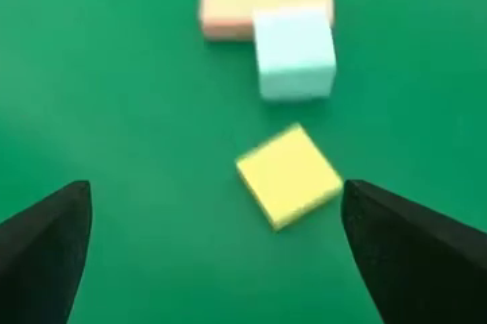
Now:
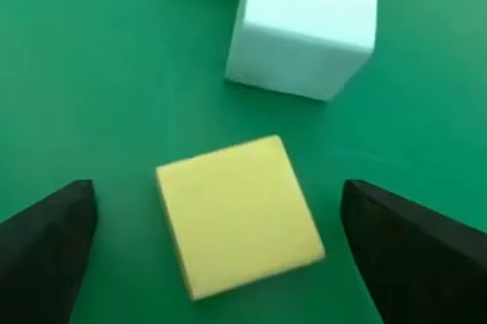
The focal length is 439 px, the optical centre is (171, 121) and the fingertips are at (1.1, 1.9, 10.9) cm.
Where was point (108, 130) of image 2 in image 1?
[199, 146]
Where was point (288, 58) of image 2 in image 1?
[293, 82]
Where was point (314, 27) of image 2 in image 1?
[300, 61]
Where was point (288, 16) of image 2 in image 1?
[283, 59]
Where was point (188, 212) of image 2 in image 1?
[261, 183]
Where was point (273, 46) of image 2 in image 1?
[283, 77]
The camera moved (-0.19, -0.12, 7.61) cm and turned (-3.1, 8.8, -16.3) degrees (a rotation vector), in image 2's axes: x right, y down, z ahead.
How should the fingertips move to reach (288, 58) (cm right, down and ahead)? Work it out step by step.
In image 1: (293, 82)
Lens distortion: small
With the camera's turn undone = (293, 82) rotated by (3.1, -8.8, 16.3) degrees = (233, 85)
Shift in x = 233 - 288 = -55 px
Pixels from centre = 233 - 171 = 62 px
Depth = (focal length * move right - pixels from centre * move ahead) / shift = (439 * (-0.19) - 62 * 7.61) / (-55) = (-83.41 - 471.82) / (-55) = -555.23 / (-55) = 10.1 cm
Right of the camera = (x - centre x) * depth / focal length = (288 - 171) * 10.1 / 439 = 2.7 cm
Down from the camera = (y - centre y) * depth / focal length = (58 - 121) * 10.1 / 439 = -1.4 cm
Offset = (right, down, depth) - fingertips = (2.7, -1.4, 10.1) - (1.1, 1.9, 10.9) = (1.6, -3.3, -0.8) cm
Would closing now pinch that exact spot? no
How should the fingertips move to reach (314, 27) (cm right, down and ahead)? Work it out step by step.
In image 1: (300, 61)
Lens distortion: small
With the camera's turn undone = (300, 61) rotated by (3.1, -8.8, 16.3) degrees = (245, 68)
Shift in x = 245 - 314 = -69 px
Pixels from centre = 245 - 171 = 74 px
Depth = (focal length * move right - pixels from centre * move ahead) / shift = (439 * (-0.19) - 74 * 7.61) / (-69) = (-83.41 - 563.14) / (-69) = -646.55 / (-69) = 9.4 cm
Right of the camera = (x - centre x) * depth / focal length = (314 - 171) * 9.4 / 439 = 3.1 cm
Down from the camera = (y - centre y) * depth / focal length = (27 - 121) * 9.4 / 439 = -2.0 cm
Offset = (right, down, depth) - fingertips = (3.1, -2.0, 9.4) - (1.1, 1.9, 10.9) = (2.0, -3.9, -1.5) cm
Would closing now pinch that exact spot? no
